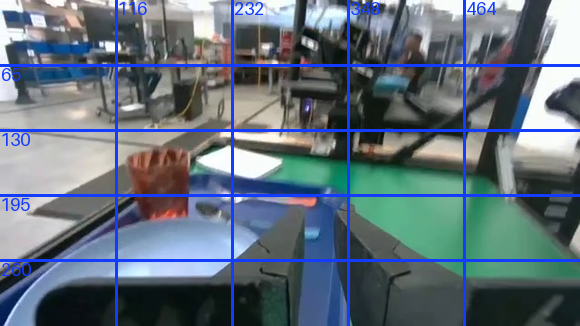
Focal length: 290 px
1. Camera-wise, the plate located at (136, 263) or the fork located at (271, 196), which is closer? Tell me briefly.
The plate, it seems.
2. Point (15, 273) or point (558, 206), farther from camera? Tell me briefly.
Looks like point (558, 206).
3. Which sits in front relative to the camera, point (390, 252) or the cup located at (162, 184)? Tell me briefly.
Point (390, 252) sits closer.
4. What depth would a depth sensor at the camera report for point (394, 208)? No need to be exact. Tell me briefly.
Roughly 60 centimeters from the viewpoint.
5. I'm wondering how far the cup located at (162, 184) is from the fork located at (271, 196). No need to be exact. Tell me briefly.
That's roughly 23 centimeters.
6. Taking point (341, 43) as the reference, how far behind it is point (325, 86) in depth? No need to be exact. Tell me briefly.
78 centimeters farther.
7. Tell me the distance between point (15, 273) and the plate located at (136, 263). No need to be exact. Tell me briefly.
It's about 13 centimeters.
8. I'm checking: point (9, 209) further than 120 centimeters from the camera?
yes
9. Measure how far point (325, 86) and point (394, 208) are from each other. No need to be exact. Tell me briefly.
It comes to 88 centimeters.
